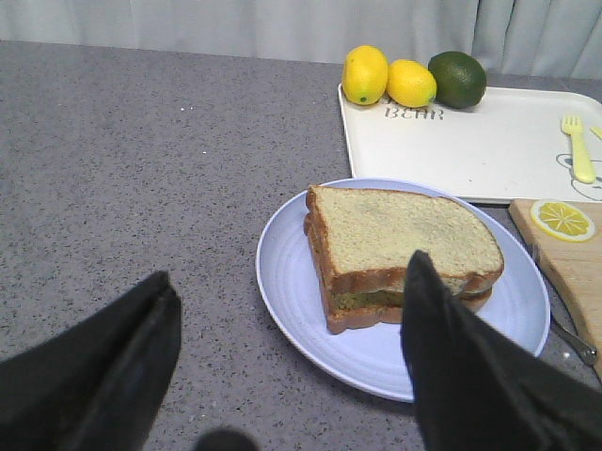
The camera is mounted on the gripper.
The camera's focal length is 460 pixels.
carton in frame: no
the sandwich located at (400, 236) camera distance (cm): 34.4
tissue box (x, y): tissue box not visible
